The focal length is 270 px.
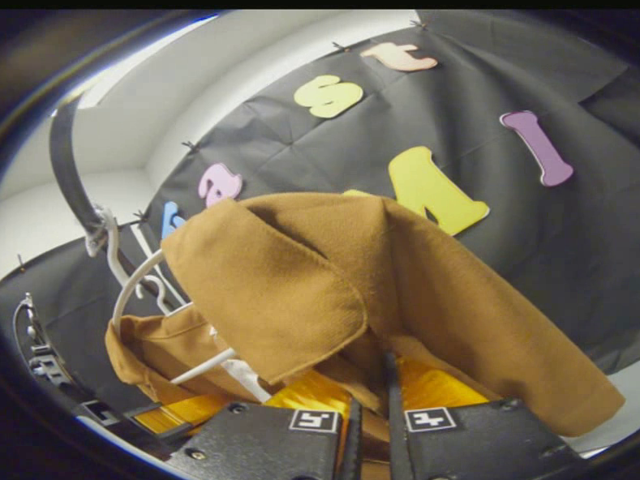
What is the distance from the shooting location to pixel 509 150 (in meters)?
0.584

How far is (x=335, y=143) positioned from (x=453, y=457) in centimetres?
89.3

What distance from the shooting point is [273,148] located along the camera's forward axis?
960 millimetres

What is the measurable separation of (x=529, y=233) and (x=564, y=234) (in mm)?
130

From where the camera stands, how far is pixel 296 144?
2.959 feet

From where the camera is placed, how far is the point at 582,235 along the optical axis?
0.520 m

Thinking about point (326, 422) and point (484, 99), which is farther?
point (484, 99)

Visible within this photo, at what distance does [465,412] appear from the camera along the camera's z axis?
0.059m

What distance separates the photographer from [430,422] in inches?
2.28

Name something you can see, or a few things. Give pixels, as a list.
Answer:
- hanger [122, 302]

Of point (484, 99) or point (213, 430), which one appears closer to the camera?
point (213, 430)

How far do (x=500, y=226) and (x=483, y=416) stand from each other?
2.498 feet

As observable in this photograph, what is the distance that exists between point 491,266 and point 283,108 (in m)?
0.955

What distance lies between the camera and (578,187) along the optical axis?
499mm

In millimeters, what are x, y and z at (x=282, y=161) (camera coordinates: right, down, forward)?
(-143, -330, 946)

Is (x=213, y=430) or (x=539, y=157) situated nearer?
(x=213, y=430)

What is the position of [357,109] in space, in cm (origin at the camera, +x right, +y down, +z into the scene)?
(9.9, -48.4, 76.9)

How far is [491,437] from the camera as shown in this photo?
0.141ft
